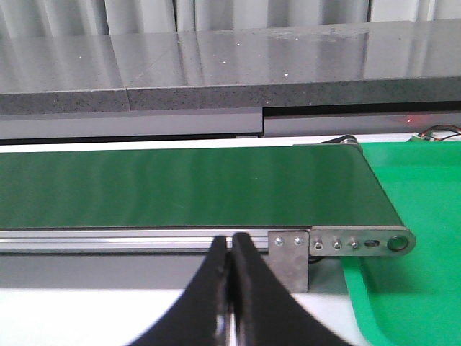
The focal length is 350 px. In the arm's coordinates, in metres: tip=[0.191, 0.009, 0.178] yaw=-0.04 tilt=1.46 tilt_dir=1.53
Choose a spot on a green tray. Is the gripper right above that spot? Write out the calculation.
Green tray: at (425, 194)
Going straight down, the gripper lands: below the image
Error right in the image: about 0.229 m
Error up in the image: about 0.281 m
Image right, in the arm's axes = (cos(yaw), sin(yaw)) = (cos(-0.04), sin(-0.04)) = (0.999, -0.040)
Image up, in the arm's axes = (-sin(yaw), cos(yaw)) = (0.040, 0.999)
Move = error right * image right + error up * image up = 0.229 * (0.999, -0.040) + 0.281 * (0.040, 0.999) = (0.240, 0.272) m
Target = tip + move = (0.191, 0.009) + (0.240, 0.272) = (0.431, 0.281) m
Distance to move = sqrt(0.240^2 + 0.272^2) = 0.363 m
Lined up (within 0.02 m)? 0.363 >= 0.02, so no
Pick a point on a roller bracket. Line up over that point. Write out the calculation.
Roller bracket: at (360, 244)
Going straight down, the gripper lands: below the image
Error right in the image: about 0.098 m
Error up in the image: about 0.136 m
Image right, in the arm's axes = (cos(yaw), sin(yaw)) = (cos(-0.04), sin(-0.04)) = (0.999, -0.040)
Image up, in the arm's axes = (-sin(yaw), cos(yaw)) = (0.040, 0.999)
Move = error right * image right + error up * image up = 0.098 * (0.999, -0.040) + 0.136 * (0.040, 0.999) = (0.103, 0.132) m
Target = tip + move = (0.191, 0.009) + (0.103, 0.132) = (0.294, 0.141) m
Distance to move = sqrt(0.103^2 + 0.132^2) = 0.167 m
Lined up before the move (within 0.02 m)? 0.167 >= 0.02, so no
